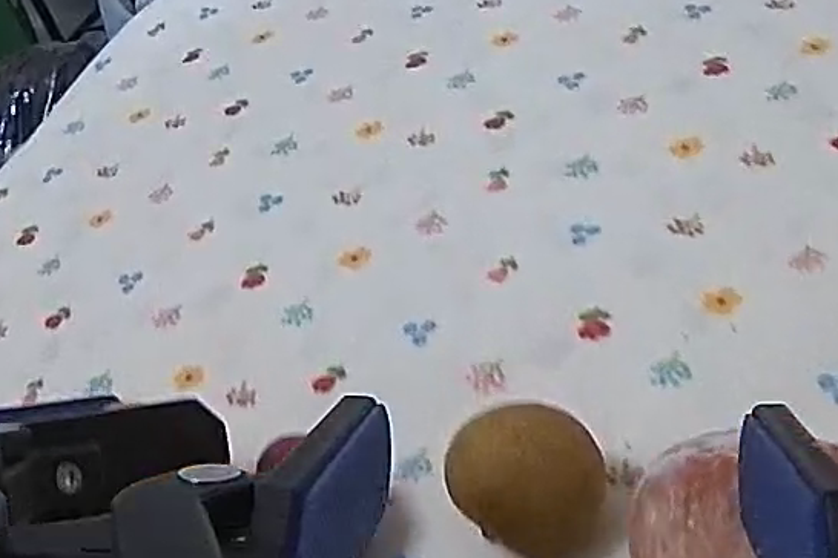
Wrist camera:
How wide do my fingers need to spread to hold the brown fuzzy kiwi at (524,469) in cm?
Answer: 2.7 centimetres
